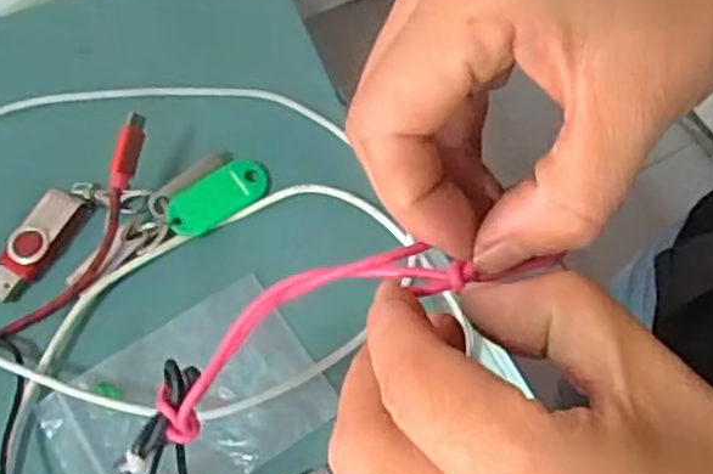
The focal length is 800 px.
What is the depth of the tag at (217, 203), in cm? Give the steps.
Edge pixels: (169, 228), (265, 168)
Physical size: about 5.0 cm
Size in pixels = sqrt((265 - 169)^2 + (228 - 168)^2) = 113 px
Distance from the camera = focal length * physical size / size in pixels = 800 * 5.0 / 113 = 35.4 cm
